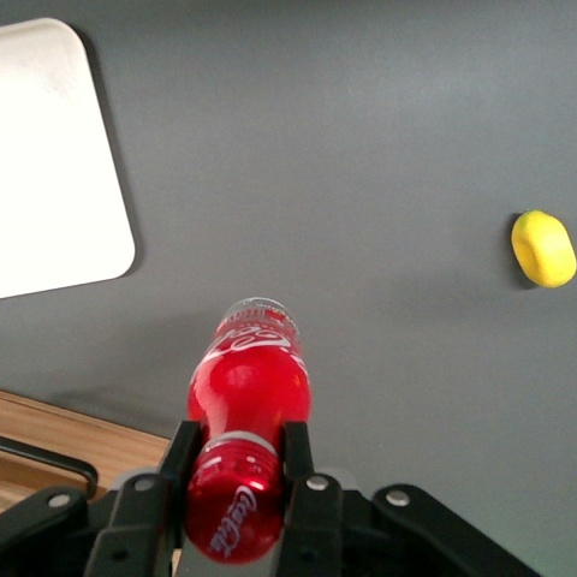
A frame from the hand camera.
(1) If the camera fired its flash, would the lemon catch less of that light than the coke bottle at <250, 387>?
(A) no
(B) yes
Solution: B
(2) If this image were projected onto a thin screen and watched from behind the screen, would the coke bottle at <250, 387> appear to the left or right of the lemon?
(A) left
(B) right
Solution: B
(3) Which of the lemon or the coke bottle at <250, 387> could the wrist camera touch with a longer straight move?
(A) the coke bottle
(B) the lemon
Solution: B
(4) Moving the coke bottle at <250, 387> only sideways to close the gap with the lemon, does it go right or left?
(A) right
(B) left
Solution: A
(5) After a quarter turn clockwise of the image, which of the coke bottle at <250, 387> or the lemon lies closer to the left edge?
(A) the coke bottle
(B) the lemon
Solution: A
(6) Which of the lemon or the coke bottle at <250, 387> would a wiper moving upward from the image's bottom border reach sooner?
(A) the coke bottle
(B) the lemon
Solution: A
